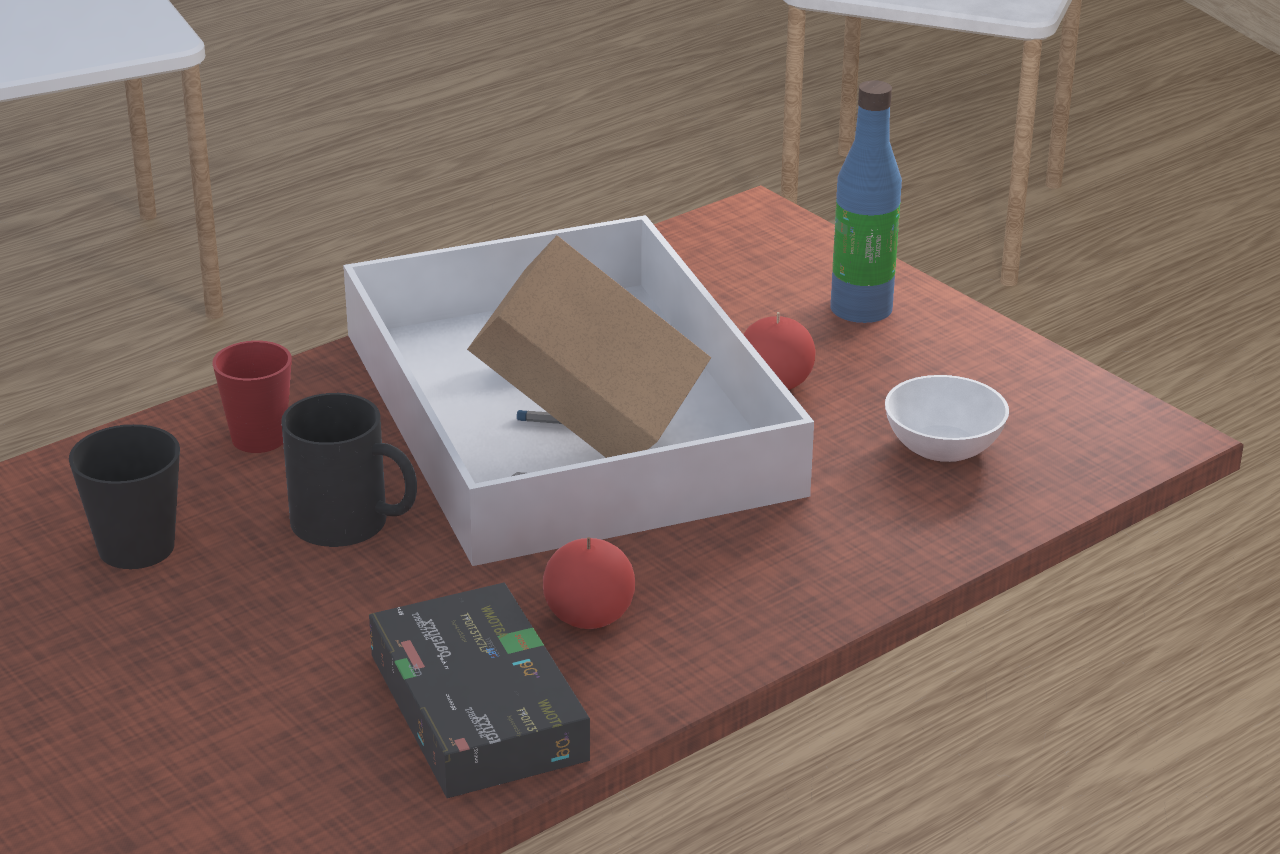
sensor-to-bottle at (867,214) distance ... 2.24 metres
est. distance the box at (589,352) to the cup at (254,392) ... 0.29 metres
the box at (589,352) z-depth ... 2.02 metres
the mug at (339,470) z distance from camera ... 1.94 metres
the cup at (254,392) observed depth ... 2.06 metres
measured depth of point (551,425) ... 2.13 metres
camera range to point (552,17) ... 4.89 metres
